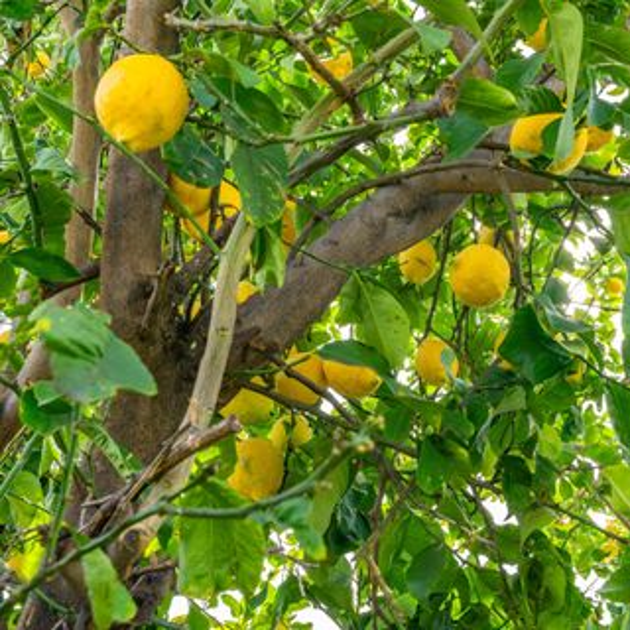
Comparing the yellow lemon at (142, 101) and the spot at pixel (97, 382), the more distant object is the yellow lemon at (142, 101).
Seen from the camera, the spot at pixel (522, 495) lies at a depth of 151 centimeters.
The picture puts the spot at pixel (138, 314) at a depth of 139 centimeters.
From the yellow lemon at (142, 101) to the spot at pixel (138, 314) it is 23 centimeters.
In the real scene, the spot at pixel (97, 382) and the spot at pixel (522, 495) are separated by 67 centimeters, point to point.
